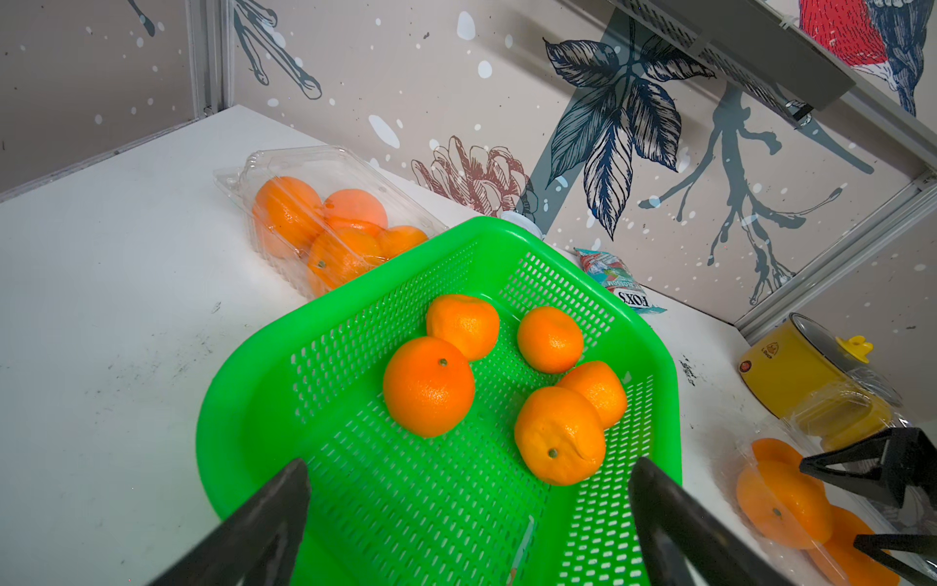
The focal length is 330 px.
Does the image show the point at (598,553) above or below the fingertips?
Below
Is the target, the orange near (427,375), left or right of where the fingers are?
Left
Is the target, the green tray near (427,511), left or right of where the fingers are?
Left
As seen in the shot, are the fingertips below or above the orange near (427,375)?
Below
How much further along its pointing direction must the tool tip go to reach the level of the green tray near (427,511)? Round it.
Around 9 centimetres
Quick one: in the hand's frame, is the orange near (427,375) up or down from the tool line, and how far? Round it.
8 centimetres down
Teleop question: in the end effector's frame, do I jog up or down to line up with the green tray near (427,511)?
Down
